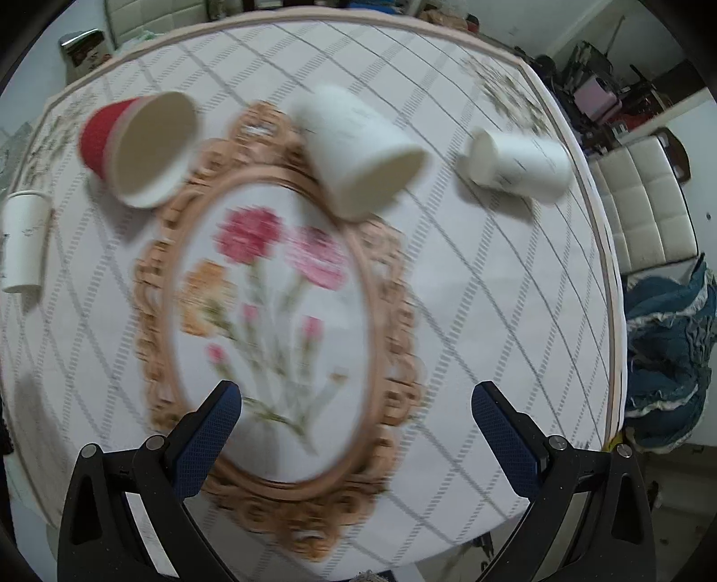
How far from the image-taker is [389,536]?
0.600 feet

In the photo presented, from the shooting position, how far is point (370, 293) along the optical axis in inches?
7.88

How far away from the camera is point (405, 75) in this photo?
0.765 feet

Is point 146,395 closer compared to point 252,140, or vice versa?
point 146,395

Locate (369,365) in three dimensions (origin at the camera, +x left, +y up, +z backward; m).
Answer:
(-0.009, -0.044, -0.195)

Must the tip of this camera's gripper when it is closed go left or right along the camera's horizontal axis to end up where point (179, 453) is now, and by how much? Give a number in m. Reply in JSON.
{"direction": "left", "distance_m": 0.053}

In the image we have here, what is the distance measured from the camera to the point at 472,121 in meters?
0.242

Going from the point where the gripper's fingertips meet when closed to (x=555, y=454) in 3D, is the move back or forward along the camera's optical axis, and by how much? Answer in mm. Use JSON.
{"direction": "back", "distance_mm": 73}

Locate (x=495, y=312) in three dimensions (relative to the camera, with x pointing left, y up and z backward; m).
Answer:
(-0.121, -0.007, -0.220)

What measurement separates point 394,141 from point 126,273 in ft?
0.720

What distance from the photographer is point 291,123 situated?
0.661 ft

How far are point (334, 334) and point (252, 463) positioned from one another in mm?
118

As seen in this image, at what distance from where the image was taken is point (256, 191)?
191 mm

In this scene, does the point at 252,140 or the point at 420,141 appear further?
the point at 420,141

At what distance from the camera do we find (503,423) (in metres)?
0.082

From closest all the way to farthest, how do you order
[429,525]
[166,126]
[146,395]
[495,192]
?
[166,126] → [146,395] → [429,525] → [495,192]

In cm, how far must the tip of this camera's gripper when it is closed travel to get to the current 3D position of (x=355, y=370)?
6.4

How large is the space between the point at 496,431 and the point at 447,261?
0.155 metres

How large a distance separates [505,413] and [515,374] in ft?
0.551

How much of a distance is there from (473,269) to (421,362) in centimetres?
9.1

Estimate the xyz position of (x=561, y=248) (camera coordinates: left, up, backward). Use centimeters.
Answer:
(-23.6, 6.4, -24.9)

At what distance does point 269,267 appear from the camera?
0.188 metres

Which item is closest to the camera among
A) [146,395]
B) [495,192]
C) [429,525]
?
[146,395]

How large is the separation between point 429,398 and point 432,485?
0.084 m

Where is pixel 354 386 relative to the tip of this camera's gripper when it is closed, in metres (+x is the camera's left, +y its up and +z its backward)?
(0.003, -0.022, -0.062)

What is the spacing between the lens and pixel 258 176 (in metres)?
0.192

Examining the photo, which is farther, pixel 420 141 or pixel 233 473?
pixel 420 141
